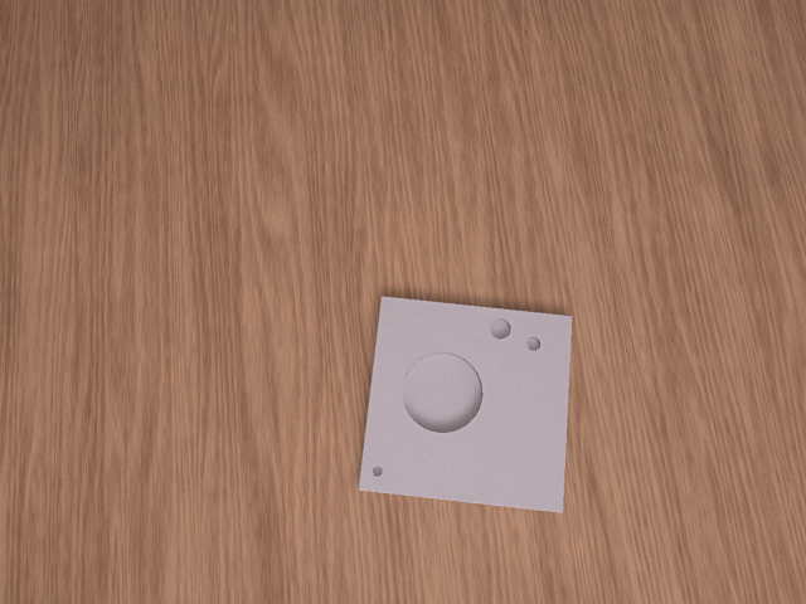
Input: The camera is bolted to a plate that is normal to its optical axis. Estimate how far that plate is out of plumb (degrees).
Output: about 76 deg
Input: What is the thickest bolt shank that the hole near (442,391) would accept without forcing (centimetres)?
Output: about 5 centimeters
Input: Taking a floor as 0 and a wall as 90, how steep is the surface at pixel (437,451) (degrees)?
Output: about 0 deg
